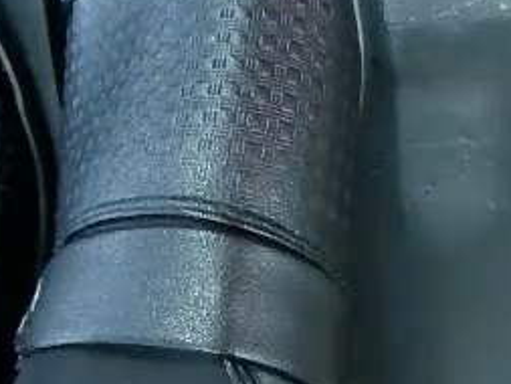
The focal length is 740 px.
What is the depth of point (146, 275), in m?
0.117
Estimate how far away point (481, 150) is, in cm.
21.3
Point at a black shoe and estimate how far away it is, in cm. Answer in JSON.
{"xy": [209, 122], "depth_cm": 12.7}
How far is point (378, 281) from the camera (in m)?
0.234
